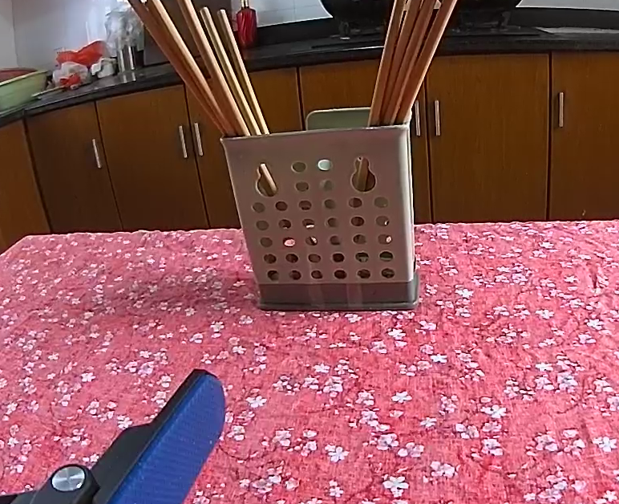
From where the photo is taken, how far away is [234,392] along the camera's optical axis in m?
0.321

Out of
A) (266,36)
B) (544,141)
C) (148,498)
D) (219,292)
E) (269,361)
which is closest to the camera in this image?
(148,498)

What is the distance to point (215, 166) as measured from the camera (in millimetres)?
1626

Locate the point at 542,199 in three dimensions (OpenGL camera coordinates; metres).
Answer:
(0.744, 0.169, -1.463)

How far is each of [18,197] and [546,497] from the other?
199.5 cm

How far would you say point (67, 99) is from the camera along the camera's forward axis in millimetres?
1633

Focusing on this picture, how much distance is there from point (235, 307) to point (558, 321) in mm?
262

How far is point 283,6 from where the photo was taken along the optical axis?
1882mm

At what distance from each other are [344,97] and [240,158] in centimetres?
117.3

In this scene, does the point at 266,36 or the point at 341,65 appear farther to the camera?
the point at 266,36

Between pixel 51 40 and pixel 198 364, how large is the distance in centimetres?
249.5

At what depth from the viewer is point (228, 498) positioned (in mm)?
242

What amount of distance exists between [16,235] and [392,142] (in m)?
1.842

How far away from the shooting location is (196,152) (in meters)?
1.615

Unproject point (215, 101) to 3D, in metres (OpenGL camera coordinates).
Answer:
(-0.068, 0.101, -0.329)

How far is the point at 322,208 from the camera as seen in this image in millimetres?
357

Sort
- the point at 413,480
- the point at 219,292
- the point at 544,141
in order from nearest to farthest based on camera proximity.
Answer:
the point at 413,480 < the point at 219,292 < the point at 544,141

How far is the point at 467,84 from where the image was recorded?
1353 millimetres

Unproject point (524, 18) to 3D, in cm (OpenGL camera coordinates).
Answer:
(82.7, 94.8, -169.9)

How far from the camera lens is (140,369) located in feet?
1.174

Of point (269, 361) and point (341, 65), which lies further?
point (341, 65)

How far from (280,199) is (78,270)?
31.3 cm

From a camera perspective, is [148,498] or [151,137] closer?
[148,498]
